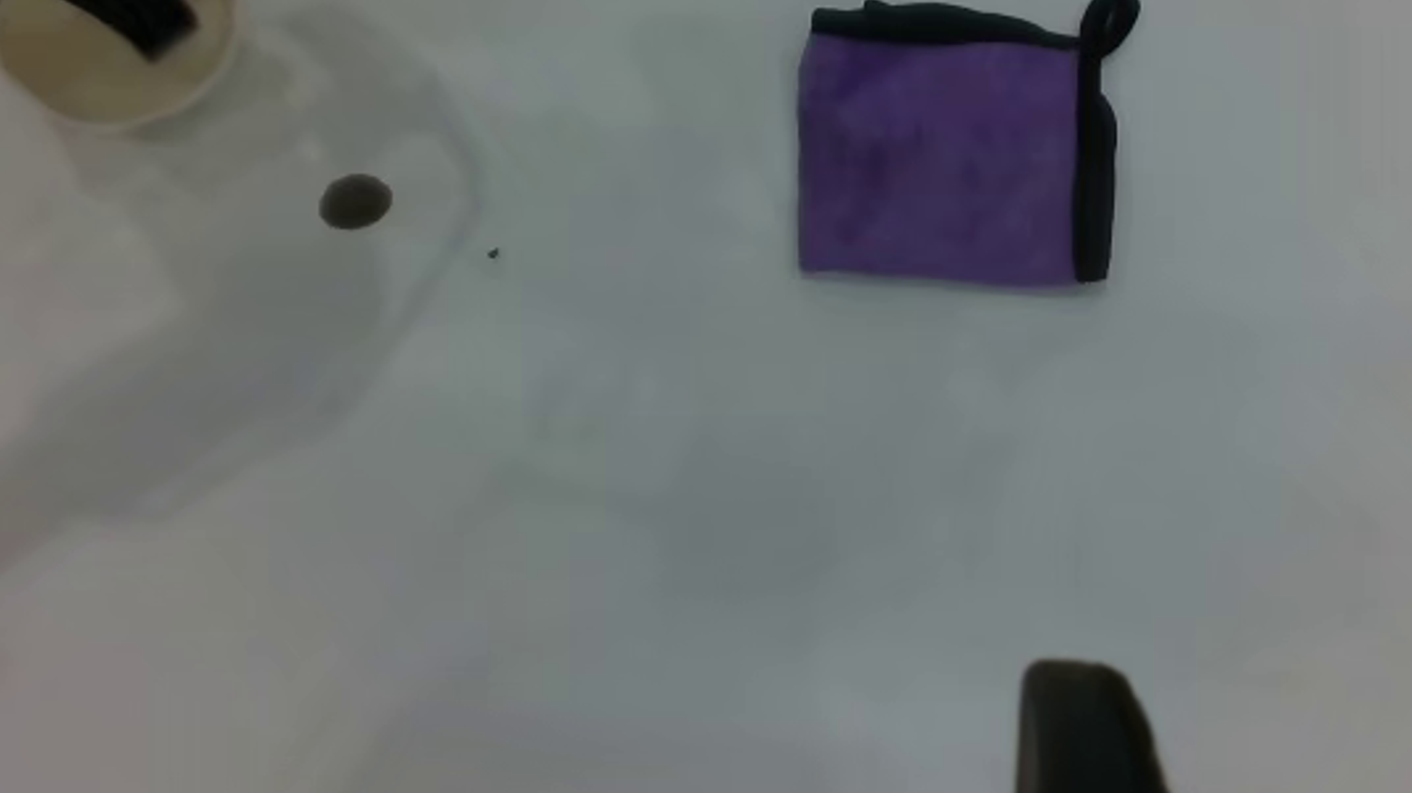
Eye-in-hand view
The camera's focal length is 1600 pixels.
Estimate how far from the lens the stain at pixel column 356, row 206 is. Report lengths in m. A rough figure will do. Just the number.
0.60

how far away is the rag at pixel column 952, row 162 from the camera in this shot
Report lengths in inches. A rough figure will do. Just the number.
23

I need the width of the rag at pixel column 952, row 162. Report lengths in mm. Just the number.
116

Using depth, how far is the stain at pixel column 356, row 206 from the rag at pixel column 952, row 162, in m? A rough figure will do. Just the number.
0.22

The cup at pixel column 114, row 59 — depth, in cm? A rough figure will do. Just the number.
59

